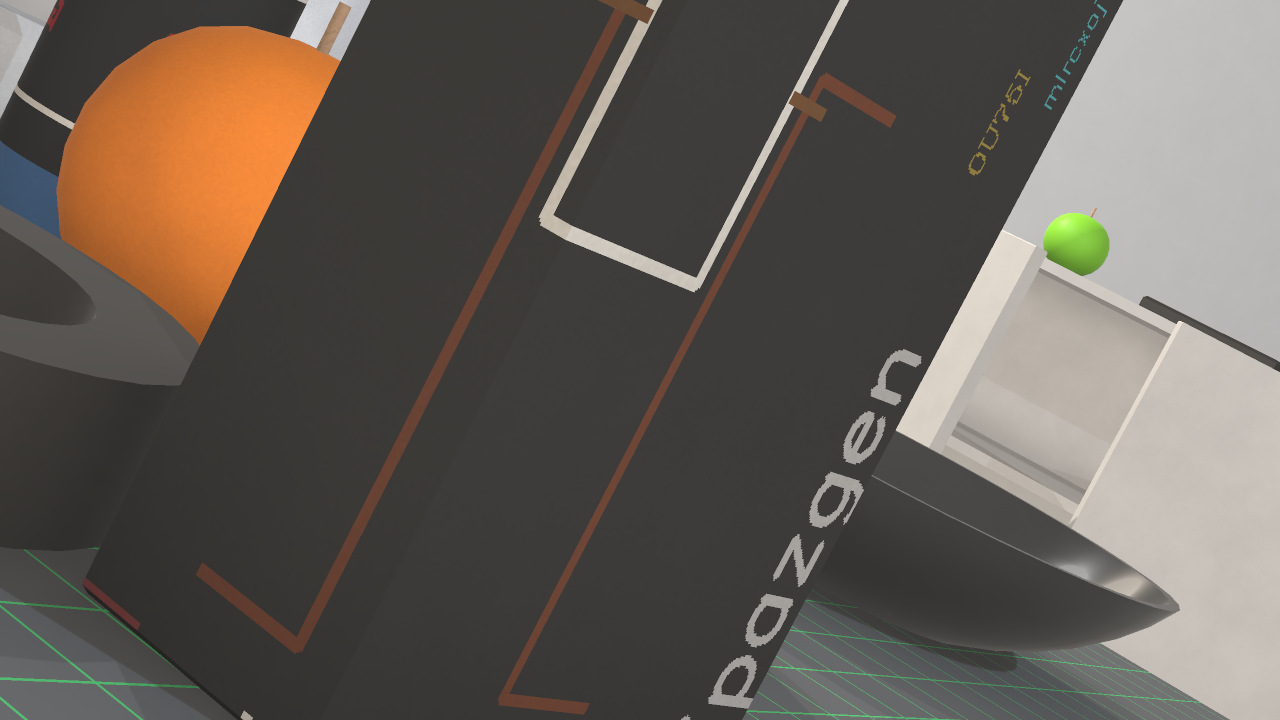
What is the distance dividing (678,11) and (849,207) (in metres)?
0.051

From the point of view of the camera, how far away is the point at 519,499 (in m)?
0.266

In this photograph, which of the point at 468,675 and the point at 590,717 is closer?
the point at 468,675

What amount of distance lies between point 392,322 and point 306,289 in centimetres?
1.4

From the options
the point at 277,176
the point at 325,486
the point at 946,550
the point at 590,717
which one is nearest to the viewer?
the point at 325,486

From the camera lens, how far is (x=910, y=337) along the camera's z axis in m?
0.316

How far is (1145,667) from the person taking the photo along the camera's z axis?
6.101 feet

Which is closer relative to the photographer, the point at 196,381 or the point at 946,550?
the point at 196,381

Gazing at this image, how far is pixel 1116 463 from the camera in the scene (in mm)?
1840

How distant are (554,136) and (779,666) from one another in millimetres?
213

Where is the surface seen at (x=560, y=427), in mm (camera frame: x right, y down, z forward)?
(-9, 8, 266)

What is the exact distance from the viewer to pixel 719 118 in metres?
0.262

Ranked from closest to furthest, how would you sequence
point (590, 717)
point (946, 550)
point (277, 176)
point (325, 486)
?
1. point (325, 486)
2. point (590, 717)
3. point (277, 176)
4. point (946, 550)

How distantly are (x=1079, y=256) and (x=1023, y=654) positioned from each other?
5.237ft

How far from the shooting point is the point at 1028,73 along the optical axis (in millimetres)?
308

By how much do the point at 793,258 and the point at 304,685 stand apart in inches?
3.15

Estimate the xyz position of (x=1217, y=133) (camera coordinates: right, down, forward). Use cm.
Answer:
(114.8, -45.0, 456.8)

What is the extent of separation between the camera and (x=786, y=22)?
26.3 cm

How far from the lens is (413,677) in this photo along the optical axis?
266 mm

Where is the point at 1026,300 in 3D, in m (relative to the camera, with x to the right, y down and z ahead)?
(0.385, -0.059, 2.288)

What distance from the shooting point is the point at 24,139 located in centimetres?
48.5

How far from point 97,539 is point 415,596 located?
0.061m
